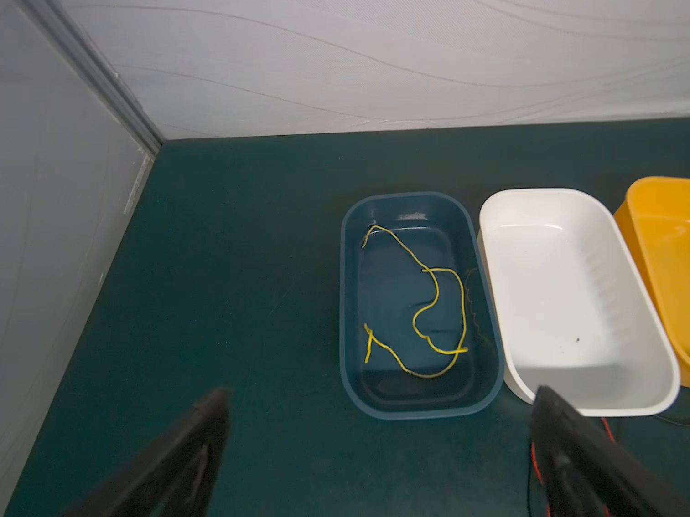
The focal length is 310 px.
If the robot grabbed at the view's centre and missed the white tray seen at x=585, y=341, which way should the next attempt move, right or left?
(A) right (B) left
(A)
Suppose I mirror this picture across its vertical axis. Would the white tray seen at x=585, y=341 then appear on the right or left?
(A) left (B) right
(A)
